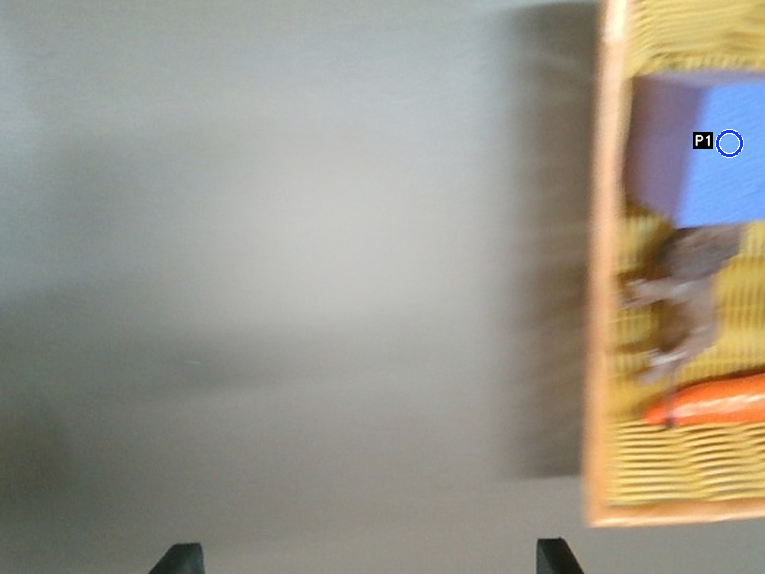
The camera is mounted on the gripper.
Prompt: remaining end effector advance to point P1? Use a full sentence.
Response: Counting only the direction the gripper points, point P1 is ahead of the jaw tips by 9.5 cm.

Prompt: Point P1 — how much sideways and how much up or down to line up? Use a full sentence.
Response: Centering the claw on point P1 means moving it 15.1 cm to the right and 13.6 cm up.

